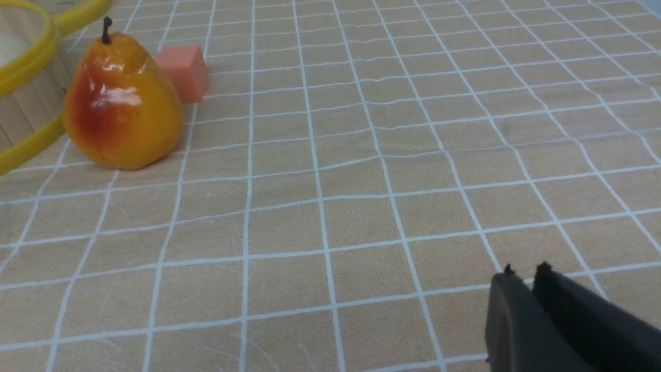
Seen from the camera, pixel 378,280 lies at a depth of 10.5 inches.
The straight-line distance between pixel 229,90 and pixel 10,344 is 10.4 inches.
The actual distance between pixel 27,89 and pixel 108,38 is close to 3.8 inches.
